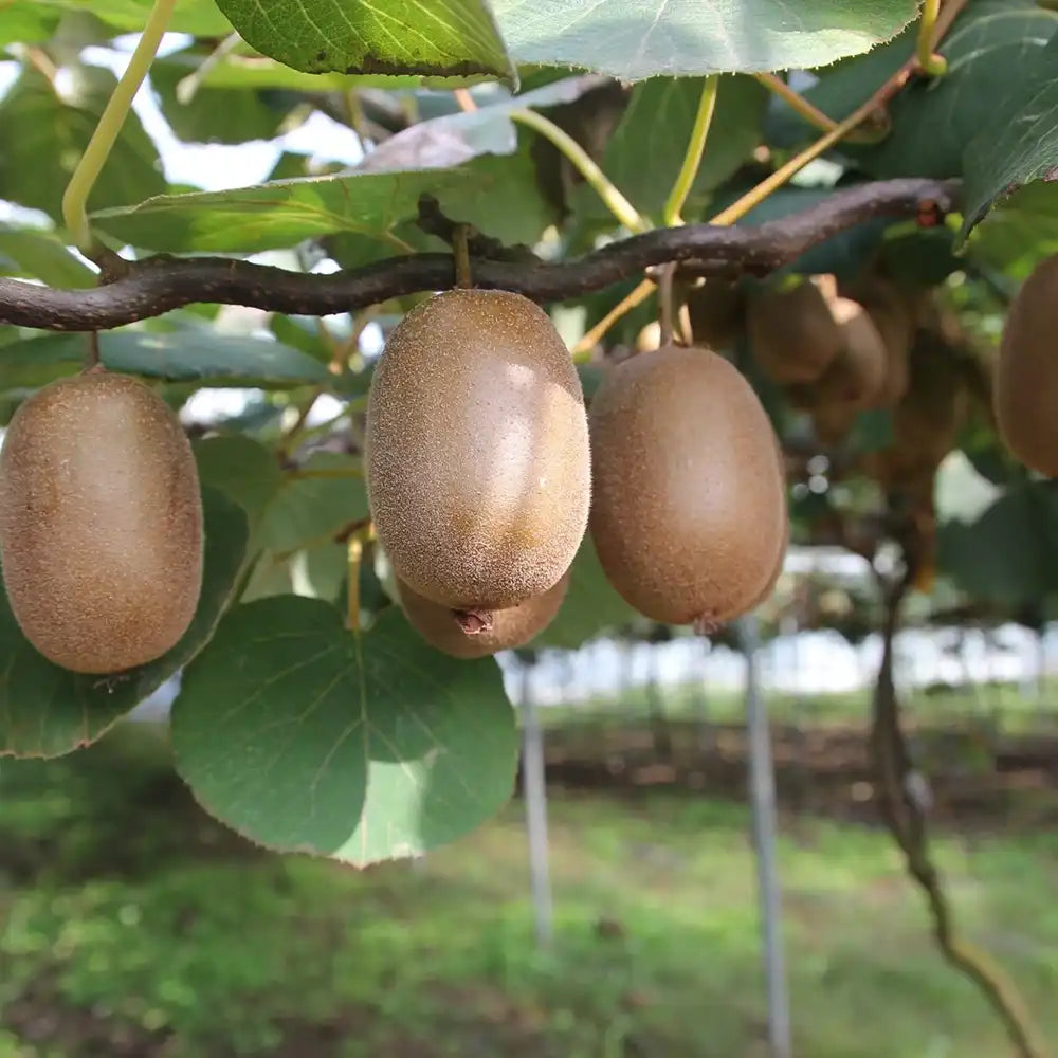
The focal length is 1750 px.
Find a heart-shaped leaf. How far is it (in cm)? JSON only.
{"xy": [341, 735], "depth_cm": 44.7}
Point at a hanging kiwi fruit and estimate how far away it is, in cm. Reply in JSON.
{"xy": [476, 453], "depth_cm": 34.2}
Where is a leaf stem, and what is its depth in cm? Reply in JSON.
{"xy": [692, 153], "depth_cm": 41.6}
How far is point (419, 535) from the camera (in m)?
0.344
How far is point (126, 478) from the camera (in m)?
0.365
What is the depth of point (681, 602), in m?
0.392
